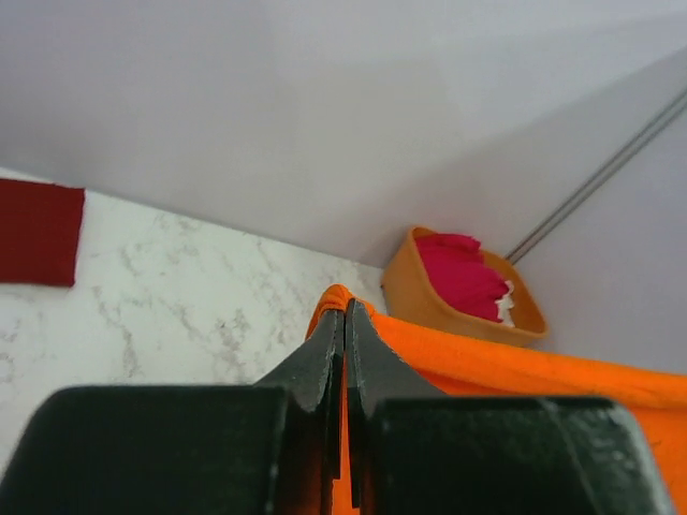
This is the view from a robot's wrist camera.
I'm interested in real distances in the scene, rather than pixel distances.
Please determine how far apart the point at (383, 175) and the point at (539, 310) are. No need to be exact.

529 millimeters

depth check: the point at (219, 97) vs the point at (383, 175), which is farther

The point at (383, 175)

please estimate depth for the point at (61, 57)
No need to be exact.

631 millimeters

